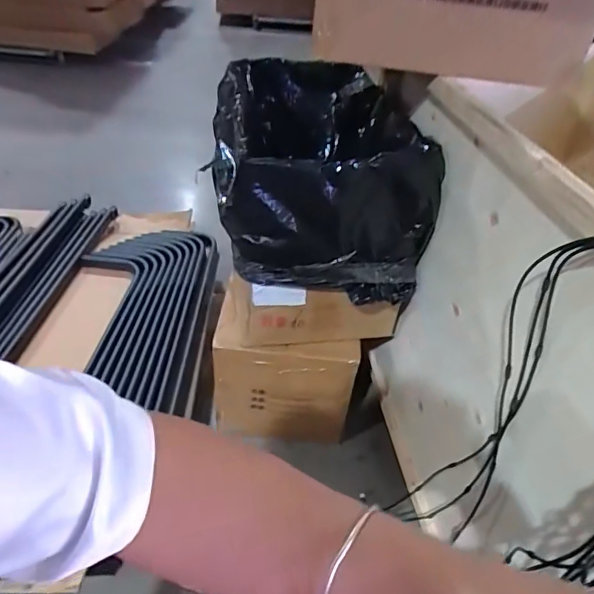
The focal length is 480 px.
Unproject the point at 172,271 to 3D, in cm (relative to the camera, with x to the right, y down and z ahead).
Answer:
(-38.7, -8.0, 150.5)

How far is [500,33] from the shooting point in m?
0.793

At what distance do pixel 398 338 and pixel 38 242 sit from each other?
3.921 feet

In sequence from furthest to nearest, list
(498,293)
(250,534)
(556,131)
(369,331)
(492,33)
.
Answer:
(556,131)
(369,331)
(492,33)
(498,293)
(250,534)

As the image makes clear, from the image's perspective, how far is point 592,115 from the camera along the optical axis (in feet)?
3.907

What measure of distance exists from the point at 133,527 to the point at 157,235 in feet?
4.644

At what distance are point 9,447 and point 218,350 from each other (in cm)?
82.6

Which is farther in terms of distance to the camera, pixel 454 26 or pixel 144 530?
pixel 454 26

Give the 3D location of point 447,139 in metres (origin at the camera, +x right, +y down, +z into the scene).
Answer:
(0.251, -0.262, 0.807)

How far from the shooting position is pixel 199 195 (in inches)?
80.71

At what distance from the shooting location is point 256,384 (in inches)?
42.32

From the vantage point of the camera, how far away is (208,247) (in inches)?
62.34

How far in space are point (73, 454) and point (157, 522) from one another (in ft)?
0.191

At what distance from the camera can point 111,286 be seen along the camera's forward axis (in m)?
1.459

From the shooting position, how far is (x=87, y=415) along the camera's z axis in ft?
0.773

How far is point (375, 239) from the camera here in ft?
2.820

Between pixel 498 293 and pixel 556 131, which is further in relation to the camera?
pixel 556 131

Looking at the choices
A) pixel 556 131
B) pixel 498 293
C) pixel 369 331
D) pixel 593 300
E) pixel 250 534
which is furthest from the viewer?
pixel 556 131

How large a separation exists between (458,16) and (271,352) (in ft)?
2.259

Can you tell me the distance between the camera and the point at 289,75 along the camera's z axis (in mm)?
1135

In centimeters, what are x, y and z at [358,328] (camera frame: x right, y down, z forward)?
(13.0, 6.5, 101.6)

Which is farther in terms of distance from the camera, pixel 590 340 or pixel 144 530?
pixel 590 340

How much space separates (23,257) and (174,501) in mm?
1536
